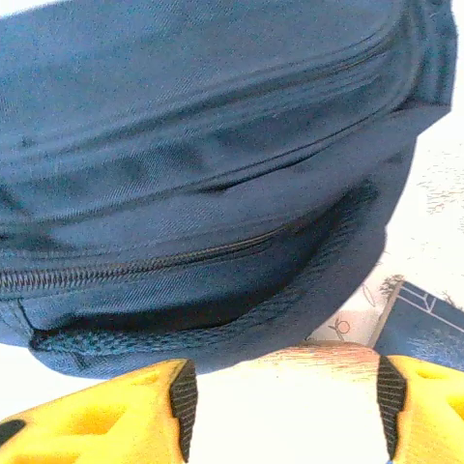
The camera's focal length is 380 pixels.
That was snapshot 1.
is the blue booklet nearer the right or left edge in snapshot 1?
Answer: right
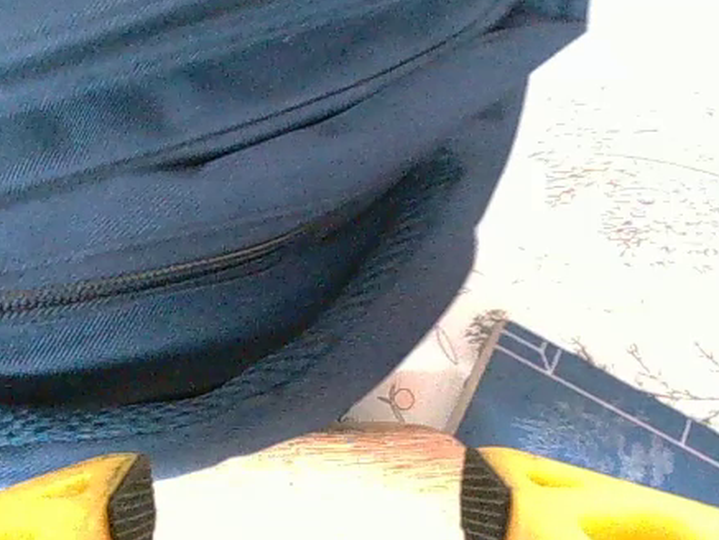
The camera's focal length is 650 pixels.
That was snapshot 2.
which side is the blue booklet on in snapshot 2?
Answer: right
